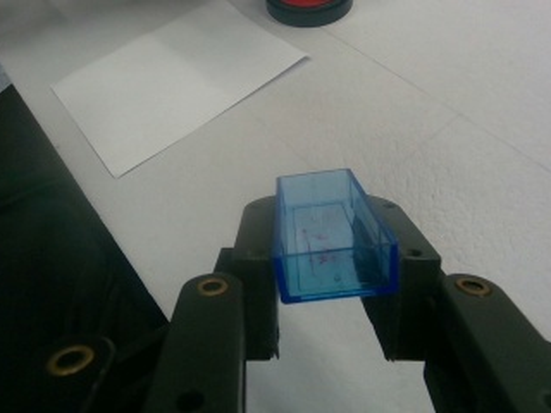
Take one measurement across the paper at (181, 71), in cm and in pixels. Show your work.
Actual size ≈ 14.5 cm
Opposite edges: (83, 132), (255, 26)
Apparent size = √((255 − 83)² + (132 − 26)²) = 202 px
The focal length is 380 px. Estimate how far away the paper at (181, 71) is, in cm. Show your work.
Distance = focal length × actual size ÷ apparent size = 380 × 14.5 ÷ 202 = 27.3 cm
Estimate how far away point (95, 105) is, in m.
0.25
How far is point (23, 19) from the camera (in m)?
0.31
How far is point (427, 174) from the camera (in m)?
0.20
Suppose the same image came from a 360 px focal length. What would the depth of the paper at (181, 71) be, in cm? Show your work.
Distance = focal length × actual size ÷ apparent size = 360 × 14.5 ÷ 202 = 25.8 cm
